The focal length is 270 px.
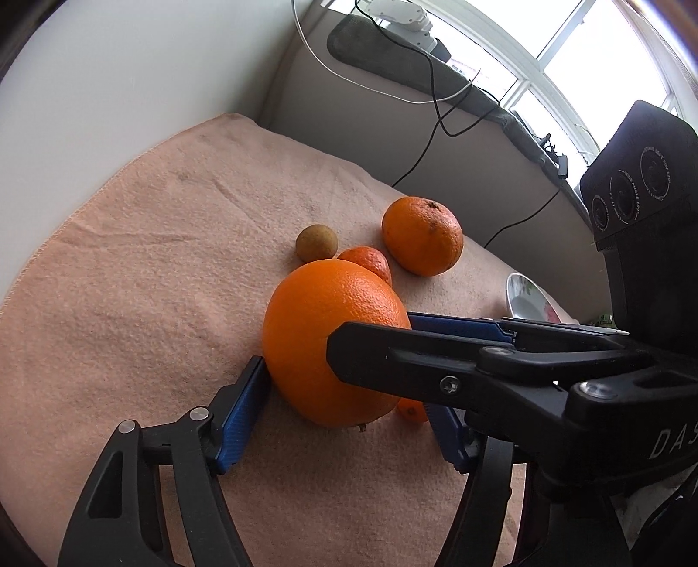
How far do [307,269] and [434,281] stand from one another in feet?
0.52

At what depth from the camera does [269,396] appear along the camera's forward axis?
112 millimetres

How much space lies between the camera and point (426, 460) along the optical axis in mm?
126

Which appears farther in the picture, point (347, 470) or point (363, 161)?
point (363, 161)

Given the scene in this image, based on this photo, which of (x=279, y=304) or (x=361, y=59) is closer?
(x=279, y=304)

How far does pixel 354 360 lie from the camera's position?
0.08 metres

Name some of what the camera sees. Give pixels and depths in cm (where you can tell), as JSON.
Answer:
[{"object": "beige ledge", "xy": [393, 144], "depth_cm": 38.8}, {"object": "white cable", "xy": [333, 72]}, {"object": "plain white wall", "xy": [130, 74]}]

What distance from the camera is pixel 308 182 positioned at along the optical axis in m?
0.23

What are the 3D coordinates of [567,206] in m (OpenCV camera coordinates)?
(0.485, -0.182, 0.408)

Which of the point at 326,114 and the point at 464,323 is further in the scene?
the point at 326,114

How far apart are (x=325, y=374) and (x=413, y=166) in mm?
419

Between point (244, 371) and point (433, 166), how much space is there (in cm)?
43.5

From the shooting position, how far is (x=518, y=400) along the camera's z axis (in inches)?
1.64

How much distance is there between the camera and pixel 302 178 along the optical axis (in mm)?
233

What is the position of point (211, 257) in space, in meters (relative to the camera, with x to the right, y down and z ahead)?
(-0.077, -0.019, 0.142)

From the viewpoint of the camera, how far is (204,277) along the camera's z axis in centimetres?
13.2

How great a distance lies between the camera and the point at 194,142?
0.621ft

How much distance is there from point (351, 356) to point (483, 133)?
453 millimetres
